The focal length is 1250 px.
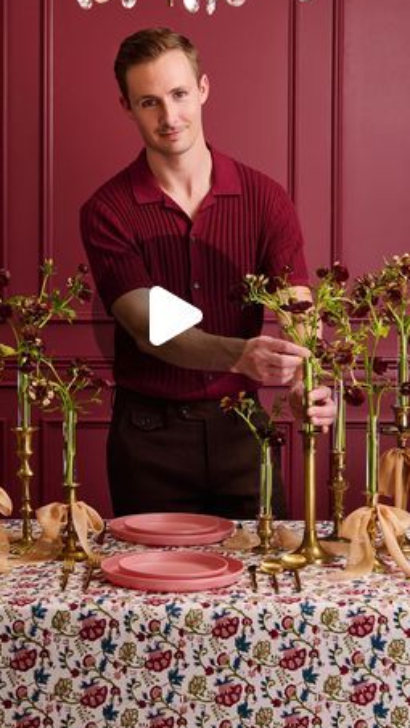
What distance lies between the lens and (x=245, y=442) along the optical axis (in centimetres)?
282

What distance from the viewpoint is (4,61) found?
13.9 ft

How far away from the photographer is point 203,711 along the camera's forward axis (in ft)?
6.12

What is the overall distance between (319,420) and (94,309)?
2.19 metres

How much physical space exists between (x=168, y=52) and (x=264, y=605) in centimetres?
145

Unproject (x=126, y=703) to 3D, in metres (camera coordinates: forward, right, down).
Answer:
(1.86, -0.12, 0.50)

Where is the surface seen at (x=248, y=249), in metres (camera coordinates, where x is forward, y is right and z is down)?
(2.95, 0.10, -0.27)

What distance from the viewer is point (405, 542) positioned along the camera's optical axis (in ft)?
7.52

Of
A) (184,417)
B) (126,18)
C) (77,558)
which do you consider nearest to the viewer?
(77,558)

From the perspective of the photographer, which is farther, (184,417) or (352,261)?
(352,261)

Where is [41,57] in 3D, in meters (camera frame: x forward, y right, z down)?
(4.25, -0.56, -1.05)

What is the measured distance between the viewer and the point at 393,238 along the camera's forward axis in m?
4.38

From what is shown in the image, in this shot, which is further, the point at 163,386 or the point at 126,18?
the point at 126,18

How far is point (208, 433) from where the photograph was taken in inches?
110

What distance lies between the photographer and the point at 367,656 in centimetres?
188

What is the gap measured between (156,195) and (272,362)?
28.6 inches

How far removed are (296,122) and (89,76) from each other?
0.73m

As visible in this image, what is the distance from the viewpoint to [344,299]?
2.21 metres

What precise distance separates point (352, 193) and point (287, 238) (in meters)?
1.48

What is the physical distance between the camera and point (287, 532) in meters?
2.35

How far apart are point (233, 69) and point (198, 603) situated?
275 cm

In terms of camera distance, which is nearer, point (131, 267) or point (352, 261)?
point (131, 267)

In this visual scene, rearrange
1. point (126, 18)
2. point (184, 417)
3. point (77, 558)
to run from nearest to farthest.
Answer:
point (77, 558)
point (184, 417)
point (126, 18)
